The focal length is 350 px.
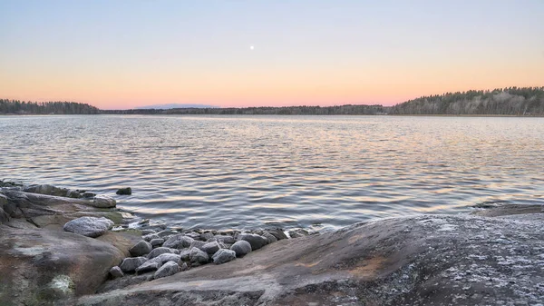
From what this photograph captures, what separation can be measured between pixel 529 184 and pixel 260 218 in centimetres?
1301

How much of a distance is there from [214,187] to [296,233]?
23.7 ft

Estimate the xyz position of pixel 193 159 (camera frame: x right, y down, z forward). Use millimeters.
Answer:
(-5722, 463, 25266)

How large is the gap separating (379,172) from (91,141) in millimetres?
34401

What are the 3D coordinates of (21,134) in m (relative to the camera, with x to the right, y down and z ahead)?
(-36.17, -2.62, 49.97)

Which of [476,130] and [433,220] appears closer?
[433,220]

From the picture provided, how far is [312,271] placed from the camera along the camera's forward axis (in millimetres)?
4816

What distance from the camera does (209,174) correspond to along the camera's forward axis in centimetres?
1914

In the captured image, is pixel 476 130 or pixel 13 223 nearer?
pixel 13 223

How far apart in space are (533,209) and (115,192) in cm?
1460

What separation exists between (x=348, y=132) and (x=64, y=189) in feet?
168

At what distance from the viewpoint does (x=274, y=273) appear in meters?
5.03

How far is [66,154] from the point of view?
91.1ft

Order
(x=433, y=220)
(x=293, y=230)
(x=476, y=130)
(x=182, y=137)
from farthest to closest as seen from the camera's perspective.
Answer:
1. (x=476, y=130)
2. (x=182, y=137)
3. (x=293, y=230)
4. (x=433, y=220)

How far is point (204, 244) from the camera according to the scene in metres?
7.88

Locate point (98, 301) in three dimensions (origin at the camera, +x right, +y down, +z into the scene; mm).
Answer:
(-2483, 2127, 4953)

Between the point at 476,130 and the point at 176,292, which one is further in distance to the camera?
the point at 476,130

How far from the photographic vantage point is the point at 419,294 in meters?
3.59

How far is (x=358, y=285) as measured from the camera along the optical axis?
13.3 feet

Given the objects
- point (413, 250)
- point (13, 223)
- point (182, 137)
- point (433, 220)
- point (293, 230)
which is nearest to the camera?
point (413, 250)

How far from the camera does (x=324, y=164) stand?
22.7 metres

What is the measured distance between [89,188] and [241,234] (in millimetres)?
10762

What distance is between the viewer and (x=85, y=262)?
6.25m
